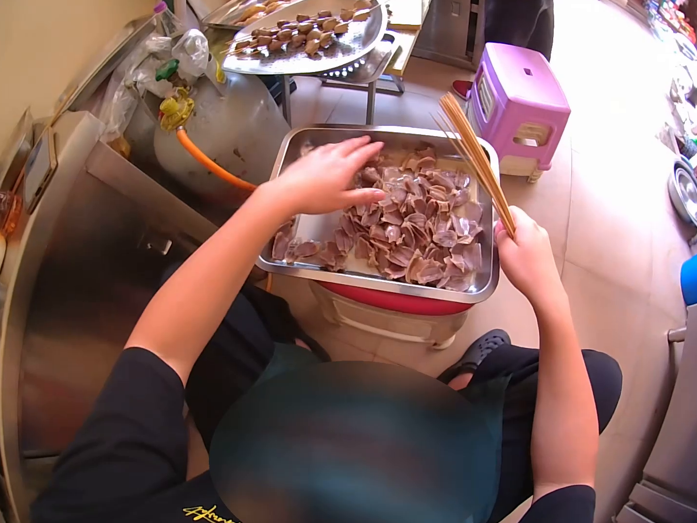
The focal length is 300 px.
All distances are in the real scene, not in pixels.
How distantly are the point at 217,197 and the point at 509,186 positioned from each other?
92.7cm

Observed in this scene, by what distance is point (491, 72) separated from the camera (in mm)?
646

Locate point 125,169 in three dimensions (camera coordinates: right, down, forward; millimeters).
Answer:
(-345, -145, 353)

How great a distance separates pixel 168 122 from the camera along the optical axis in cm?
40.9

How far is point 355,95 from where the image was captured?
3.830ft

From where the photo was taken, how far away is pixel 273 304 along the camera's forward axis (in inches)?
26.20

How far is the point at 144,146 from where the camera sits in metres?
0.646

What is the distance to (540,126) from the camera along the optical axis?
0.653 m

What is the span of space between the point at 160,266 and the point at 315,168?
42.3 cm

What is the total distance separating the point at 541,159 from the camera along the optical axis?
77.9cm

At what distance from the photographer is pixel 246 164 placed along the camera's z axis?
22.68 inches

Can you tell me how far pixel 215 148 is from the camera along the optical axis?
532 millimetres

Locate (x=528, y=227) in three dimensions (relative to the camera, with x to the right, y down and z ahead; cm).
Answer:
(21.5, -3.9, 30.8)

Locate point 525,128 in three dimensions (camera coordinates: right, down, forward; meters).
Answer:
(0.514, -0.377, 0.683)
